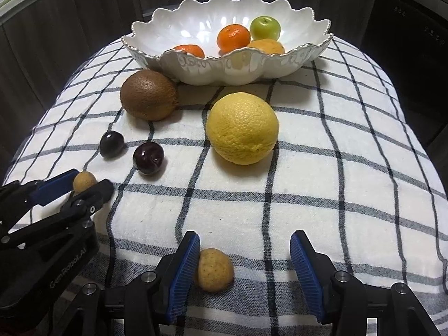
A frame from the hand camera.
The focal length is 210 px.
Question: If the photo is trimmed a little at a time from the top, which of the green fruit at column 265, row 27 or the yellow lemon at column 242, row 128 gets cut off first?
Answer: the green fruit

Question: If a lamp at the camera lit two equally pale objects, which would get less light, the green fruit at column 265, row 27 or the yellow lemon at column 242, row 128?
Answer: the green fruit

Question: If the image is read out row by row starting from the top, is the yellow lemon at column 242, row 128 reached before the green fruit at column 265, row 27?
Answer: no

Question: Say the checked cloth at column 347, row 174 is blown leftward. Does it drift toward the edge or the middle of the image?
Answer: the middle

